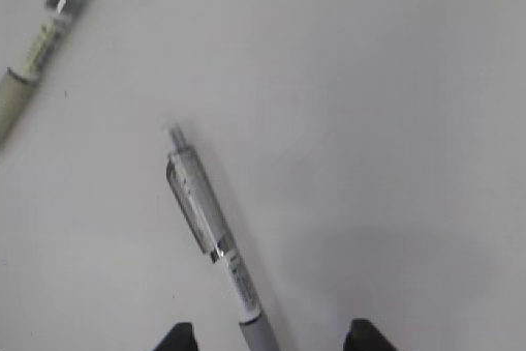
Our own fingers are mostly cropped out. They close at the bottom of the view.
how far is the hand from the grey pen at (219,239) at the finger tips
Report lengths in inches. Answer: Around 4.6 inches, I'd say.
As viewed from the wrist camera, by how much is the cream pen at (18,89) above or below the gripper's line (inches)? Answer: Shift 1.4 inches up to line up.
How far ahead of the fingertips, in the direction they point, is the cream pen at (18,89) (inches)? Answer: Something like 5.2 inches.
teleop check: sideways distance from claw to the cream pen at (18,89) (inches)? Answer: Just about 4.2 inches to the left.
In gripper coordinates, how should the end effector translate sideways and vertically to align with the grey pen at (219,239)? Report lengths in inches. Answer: Go 0.8 inches to the left and 1.1 inches down.
